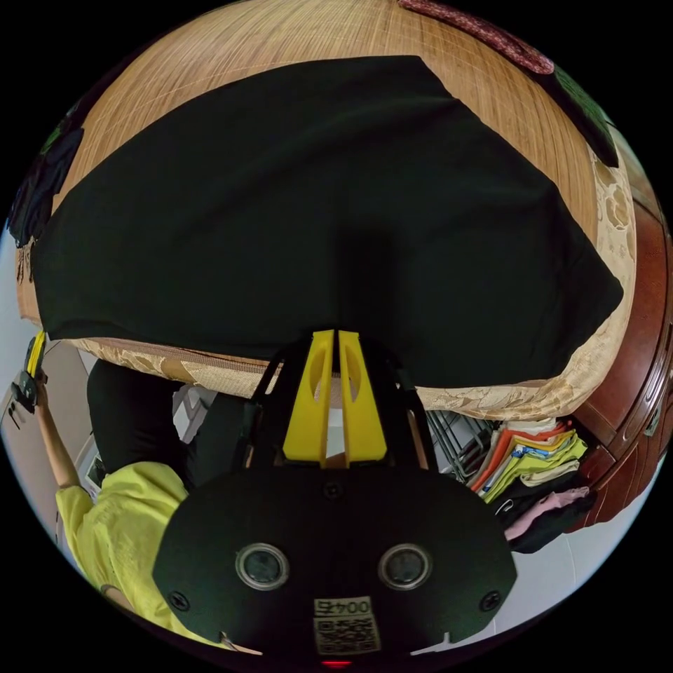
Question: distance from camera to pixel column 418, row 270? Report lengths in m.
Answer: Somewhere near 0.167 m.

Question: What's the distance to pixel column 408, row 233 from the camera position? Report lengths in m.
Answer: Depth: 0.151 m.

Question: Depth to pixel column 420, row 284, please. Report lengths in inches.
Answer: The depth is 6.8 in.

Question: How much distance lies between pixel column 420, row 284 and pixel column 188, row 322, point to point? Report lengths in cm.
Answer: Close to 24.9 cm.

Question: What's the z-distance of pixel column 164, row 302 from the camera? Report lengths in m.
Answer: Somewhere near 0.170 m.

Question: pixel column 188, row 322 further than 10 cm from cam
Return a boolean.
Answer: True

